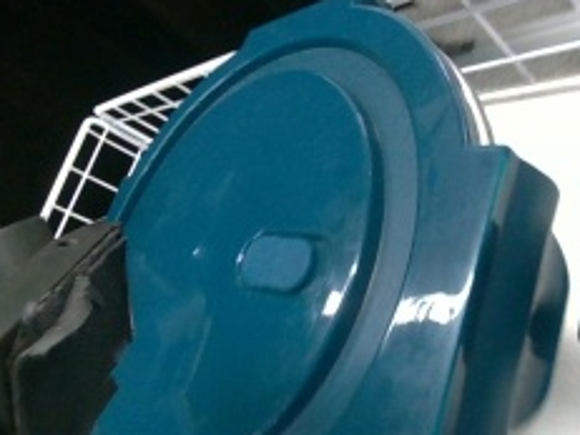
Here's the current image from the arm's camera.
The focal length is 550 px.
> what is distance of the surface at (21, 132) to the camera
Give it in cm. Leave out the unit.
111.6
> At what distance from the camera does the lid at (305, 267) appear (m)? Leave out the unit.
0.110
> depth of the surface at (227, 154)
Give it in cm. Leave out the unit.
15.7
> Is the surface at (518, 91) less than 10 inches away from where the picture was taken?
yep
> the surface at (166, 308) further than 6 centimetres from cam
yep
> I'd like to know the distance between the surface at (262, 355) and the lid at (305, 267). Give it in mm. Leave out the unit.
20
